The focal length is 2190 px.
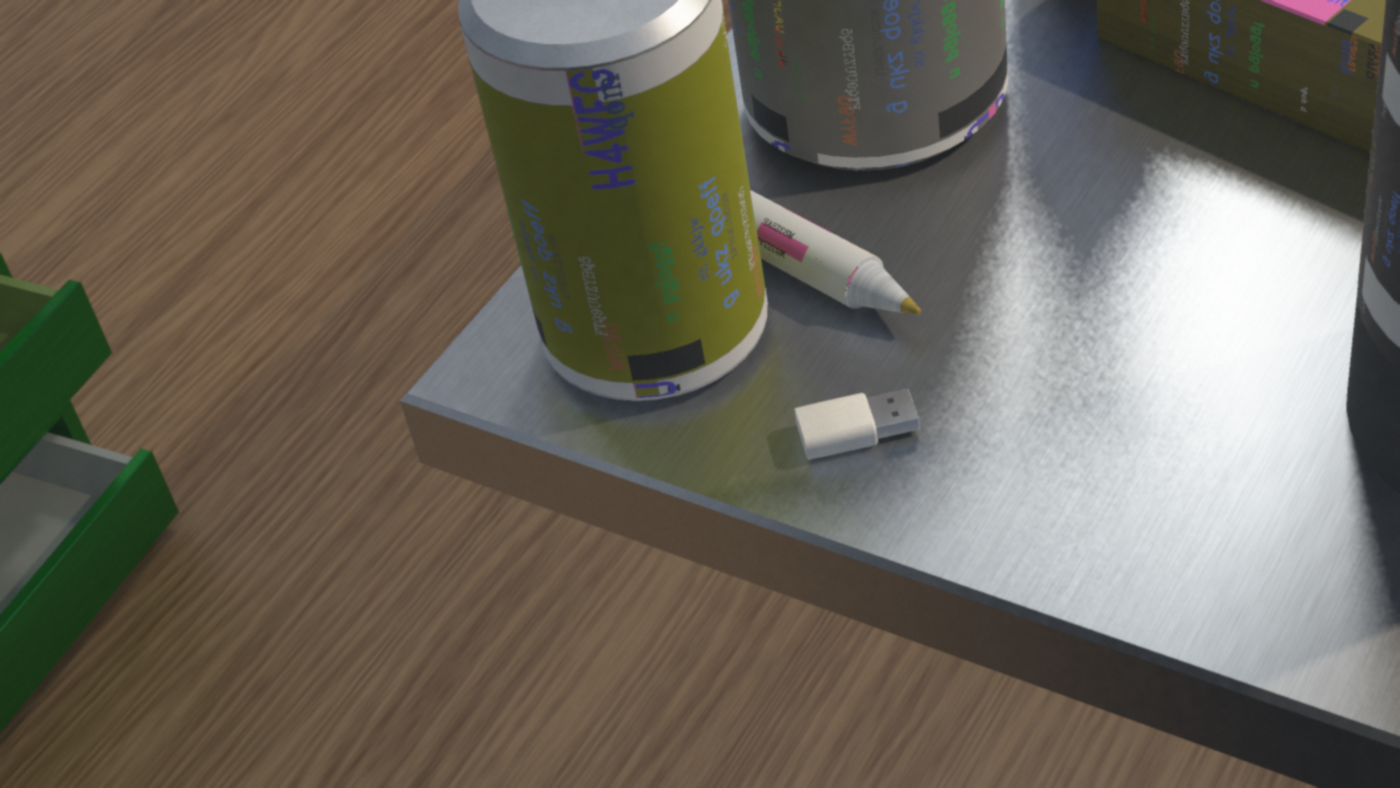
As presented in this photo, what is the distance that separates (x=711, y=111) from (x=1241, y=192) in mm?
178

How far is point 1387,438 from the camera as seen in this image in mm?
548

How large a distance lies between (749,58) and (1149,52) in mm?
130

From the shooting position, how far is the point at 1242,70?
665mm

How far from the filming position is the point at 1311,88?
2.129 ft

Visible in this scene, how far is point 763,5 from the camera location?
638mm

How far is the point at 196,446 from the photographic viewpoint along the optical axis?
1915mm

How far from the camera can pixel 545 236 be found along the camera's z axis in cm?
57.6

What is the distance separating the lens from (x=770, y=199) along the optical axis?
670mm

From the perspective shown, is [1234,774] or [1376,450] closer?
[1376,450]

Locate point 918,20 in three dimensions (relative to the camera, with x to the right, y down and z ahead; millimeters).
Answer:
(63, -107, 630)

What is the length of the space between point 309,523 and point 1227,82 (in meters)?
1.271

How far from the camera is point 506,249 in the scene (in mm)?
2049

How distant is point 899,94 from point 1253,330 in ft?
0.410

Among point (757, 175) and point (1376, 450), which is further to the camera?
point (757, 175)

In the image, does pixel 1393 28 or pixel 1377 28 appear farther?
pixel 1377 28

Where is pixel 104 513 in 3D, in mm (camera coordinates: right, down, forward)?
(-474, 95, 1747)
